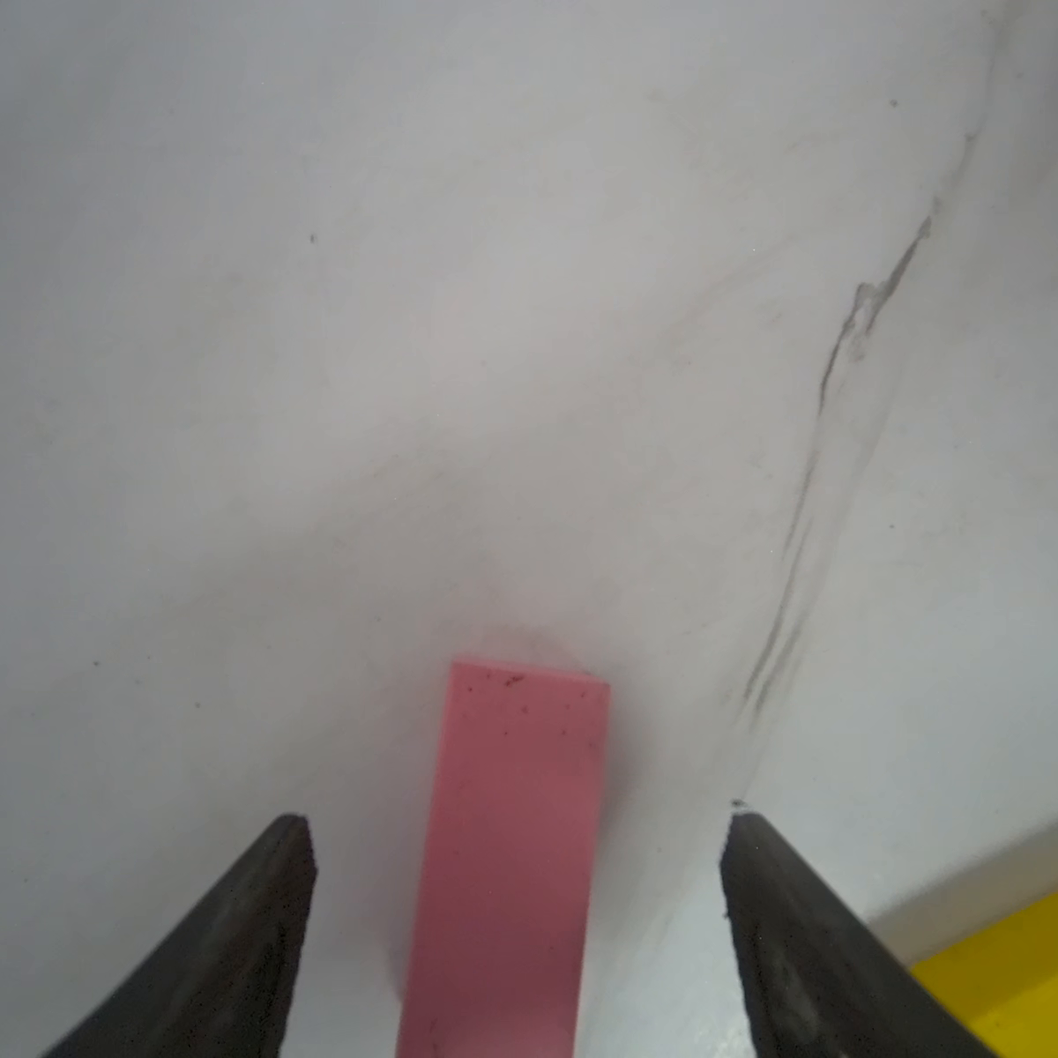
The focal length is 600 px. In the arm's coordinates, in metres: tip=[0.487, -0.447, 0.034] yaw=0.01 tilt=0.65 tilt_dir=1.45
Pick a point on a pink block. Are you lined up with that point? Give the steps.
Pink block: at (450, 1023)
Where the gripper would land if lowered vertically: (520, 843)
Gap right in the picture ~ -0.011 m
Gap up in the picture ~ -0.026 m
Picture right, in the arm's axes = (cos(yaw), sin(yaw)) = (cos(0.01), sin(0.01)) = (1.000, 0.010)
Picture up, in the arm's axes = (-sin(yaw), cos(yaw)) = (-0.010, 1.000)
Move = gap right * picture right + gap up * picture up = -0.011 * (1.000, 0.010) + (-0.026) * (-0.010, 1.000) = (-0.011, -0.026) m
Goal = tip + move = (0.487, -0.447) + (-0.011, -0.026) = (0.476, -0.473) m
Distance to move = sqrt((-0.011)**2 + (-0.026)**2) = 0.028 m
Lined up (within 0.02 m)? 0.028 >= 0.02, so no
